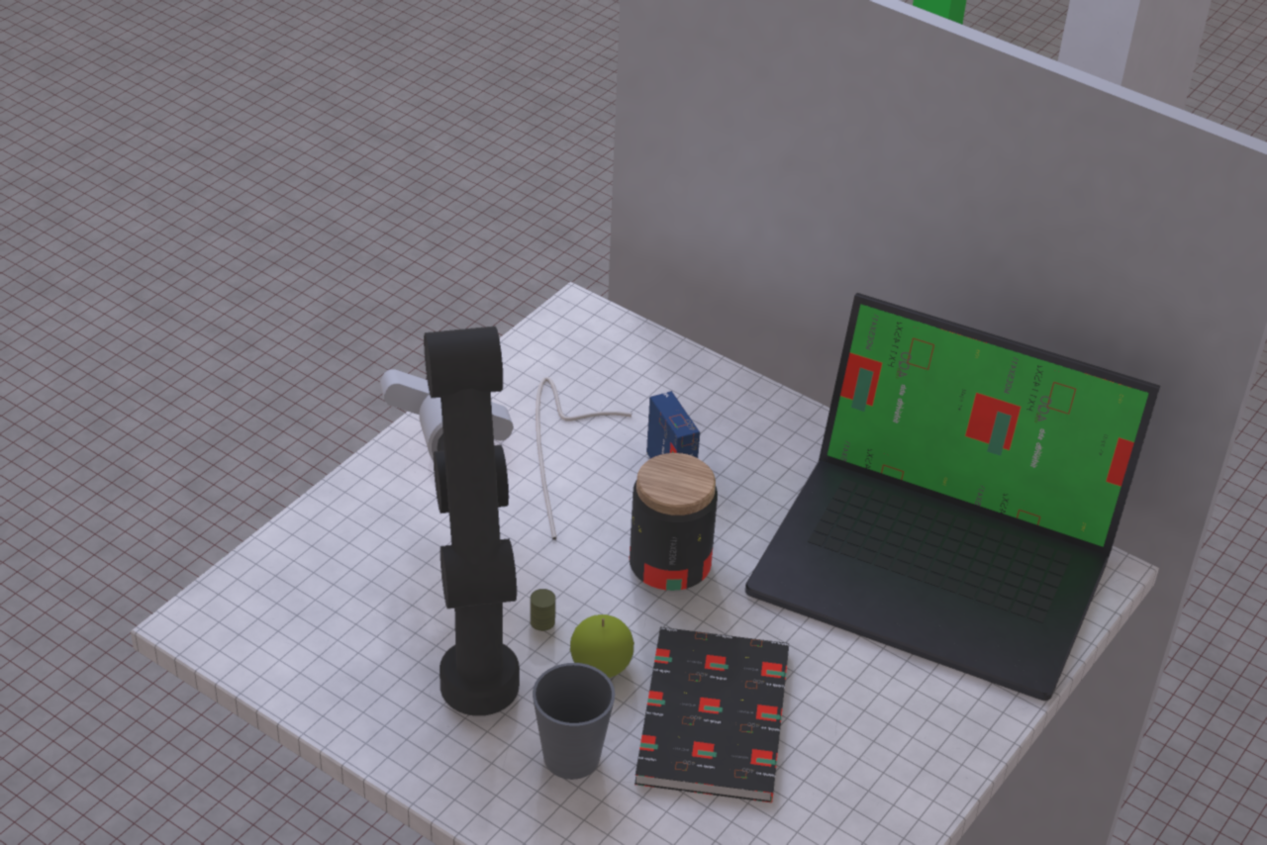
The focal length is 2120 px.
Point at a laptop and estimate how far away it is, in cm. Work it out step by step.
Pixel: (960, 497)
Edges: (899, 649), (1010, 339)
Size in pixels = √((1010 − 899)² + (649 − 339)²) = 329 px
Real size ≈ 35.0 cm
Depth = focal length × real size / size in pixels = 2120 × 35.0 / 329 = 225.5 cm
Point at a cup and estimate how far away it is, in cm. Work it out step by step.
Pixel: (572, 717)
Edges: (573, 663), (573, 779)
Size in pixels = 779 − 663 = 116 px
Real size ≈ 11.1 cm
Depth = focal length × real size / size in pixels = 2120 × 11.1 / 116 = 202.9 cm
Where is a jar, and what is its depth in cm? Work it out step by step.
Pixel: (673, 521)
Edges: (669, 590), (677, 454)
Size in pixels = √((677 − 669)² + (590 − 454)²) = 136 px
Real size ≈ 14.5 cm
Depth = focal length × real size / size in pixels = 2120 × 14.5 / 136 = 226.0 cm
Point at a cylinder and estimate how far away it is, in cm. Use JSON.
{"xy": [542, 610], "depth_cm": 216.3}
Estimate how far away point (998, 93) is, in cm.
220.4
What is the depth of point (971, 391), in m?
2.27
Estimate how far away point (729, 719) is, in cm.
208.5
